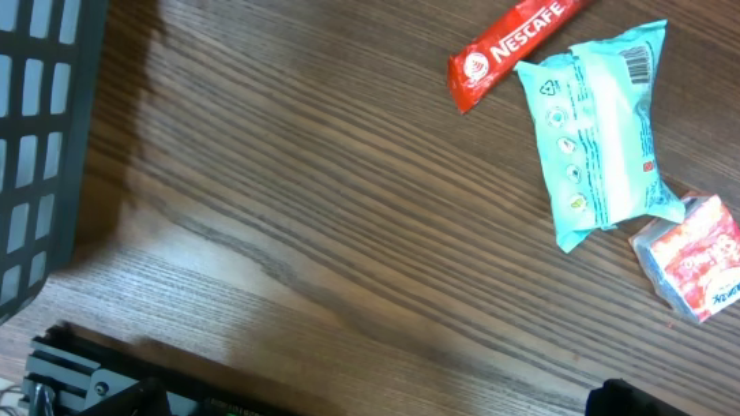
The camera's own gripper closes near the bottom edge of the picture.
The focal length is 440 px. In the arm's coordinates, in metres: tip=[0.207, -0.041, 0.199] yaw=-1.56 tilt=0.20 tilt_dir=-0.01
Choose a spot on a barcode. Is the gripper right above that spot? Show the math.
Barcode: at (637, 56)
Going straight down, the gripper lands at: (383, 215)
Error right in the picture ≈ 0.141 m
Error up in the picture ≈ 0.098 m
Picture right, in the arm's axes = (cos(yaw), sin(yaw)) = (cos(-1.56), sin(-1.56)) = (0.011, -1.000)
Picture up, in the arm's axes = (-sin(yaw), cos(yaw)) = (1.000, 0.011)
Move = error right · picture right + error up · picture up = 0.141 · (0.011, -1.000) + 0.098 · (1.000, 0.011) = (0.100, -0.140) m
New position = tip + move = (0.207, -0.041) + (0.100, -0.140) = (0.307, -0.181) m
Distance to move = √(0.100² + (-0.140)²) = 0.172 m
Lined up (within 0.02 m)? 0.172 ≥ 0.02, so no
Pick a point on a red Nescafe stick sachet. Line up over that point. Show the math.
Red Nescafe stick sachet: at (488, 59)
Going straight down, the gripper lands at: (383, 215)
Error right in the picture ≈ 0.063 m
Error up in the picture ≈ 0.099 m
Picture right, in the arm's axes = (cos(yaw), sin(yaw)) = (cos(-1.56), sin(-1.56)) = (0.011, -1.000)
Picture up, in the arm's axes = (-sin(yaw), cos(yaw)) = (1.000, 0.011)
Move = error right · picture right + error up · picture up = 0.063 · (0.011, -1.000) + 0.099 · (1.000, 0.011) = (0.100, -0.062) m
New position = tip + move = (0.207, -0.041) + (0.100, -0.062) = (0.307, -0.103) m
Distance to move = √(0.100² + (-0.062)²) = 0.118 m
Lined up before the move (within 0.02 m)? 0.118 ≥ 0.02, so no
